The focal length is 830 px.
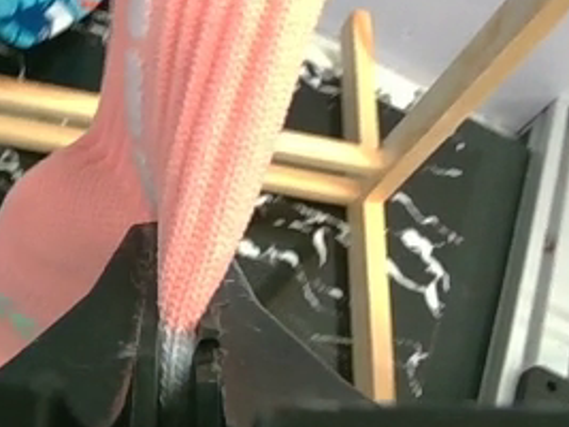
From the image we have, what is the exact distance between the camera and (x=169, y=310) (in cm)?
10.2

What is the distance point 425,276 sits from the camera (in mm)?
518

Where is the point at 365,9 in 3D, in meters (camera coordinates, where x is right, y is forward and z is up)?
(0.058, 0.602, 0.148)

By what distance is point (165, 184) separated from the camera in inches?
4.24

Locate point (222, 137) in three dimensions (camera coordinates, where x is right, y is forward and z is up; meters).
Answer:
(-0.008, 0.101, 0.009)

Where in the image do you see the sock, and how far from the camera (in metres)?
(235, 16), 0.098 metres

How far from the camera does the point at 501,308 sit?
536mm

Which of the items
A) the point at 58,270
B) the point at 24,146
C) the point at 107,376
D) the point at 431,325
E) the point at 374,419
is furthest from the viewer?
the point at 431,325

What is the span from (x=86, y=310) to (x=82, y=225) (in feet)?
0.197

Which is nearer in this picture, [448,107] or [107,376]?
[107,376]

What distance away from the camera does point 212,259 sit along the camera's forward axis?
0.103 meters

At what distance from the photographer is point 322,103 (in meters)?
0.551

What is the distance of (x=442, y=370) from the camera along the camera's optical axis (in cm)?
49.6

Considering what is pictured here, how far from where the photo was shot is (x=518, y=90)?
63.1 centimetres

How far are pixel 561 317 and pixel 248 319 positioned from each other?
47.2 cm

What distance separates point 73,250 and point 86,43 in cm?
37.1

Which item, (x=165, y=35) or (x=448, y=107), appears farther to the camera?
(x=448, y=107)

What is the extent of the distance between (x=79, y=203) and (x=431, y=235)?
15.55 inches
